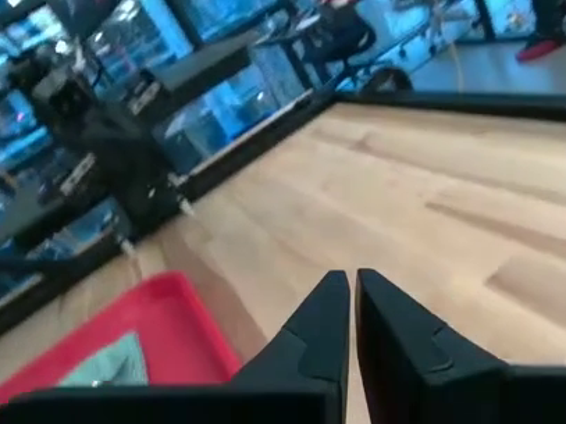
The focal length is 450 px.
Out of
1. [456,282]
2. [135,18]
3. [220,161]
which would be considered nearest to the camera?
[456,282]

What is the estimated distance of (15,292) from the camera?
30.16 inches

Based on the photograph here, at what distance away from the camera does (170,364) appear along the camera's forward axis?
40.1 cm

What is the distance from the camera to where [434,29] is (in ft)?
12.190

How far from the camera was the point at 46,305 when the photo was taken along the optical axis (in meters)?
0.703

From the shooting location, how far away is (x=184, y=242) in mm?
626

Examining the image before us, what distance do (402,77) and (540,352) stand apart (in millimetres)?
523

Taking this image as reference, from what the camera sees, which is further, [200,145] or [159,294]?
[200,145]

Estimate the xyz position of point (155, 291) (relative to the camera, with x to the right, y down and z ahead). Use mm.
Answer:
(-147, 91, 527)

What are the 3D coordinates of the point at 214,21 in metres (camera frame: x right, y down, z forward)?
(-0.536, -1.509, 3.582)

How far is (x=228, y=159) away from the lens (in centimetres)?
79.5

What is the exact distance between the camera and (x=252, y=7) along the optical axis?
362.4 cm

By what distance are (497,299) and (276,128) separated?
1.913 ft

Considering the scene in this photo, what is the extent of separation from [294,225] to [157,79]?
10.19 inches

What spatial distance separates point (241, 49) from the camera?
1.081 metres

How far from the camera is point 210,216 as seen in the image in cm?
65.8

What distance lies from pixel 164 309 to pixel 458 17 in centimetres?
383.8

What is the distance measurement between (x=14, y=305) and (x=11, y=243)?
0.329m

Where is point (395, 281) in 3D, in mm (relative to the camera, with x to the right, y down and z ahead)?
(87, 53, 343)

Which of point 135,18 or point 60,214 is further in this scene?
point 135,18

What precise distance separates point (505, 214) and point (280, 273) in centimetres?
20.8

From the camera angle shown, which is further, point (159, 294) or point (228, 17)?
point (228, 17)

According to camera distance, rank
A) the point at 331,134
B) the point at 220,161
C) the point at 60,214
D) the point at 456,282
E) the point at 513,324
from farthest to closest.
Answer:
1. the point at 60,214
2. the point at 220,161
3. the point at 331,134
4. the point at 456,282
5. the point at 513,324
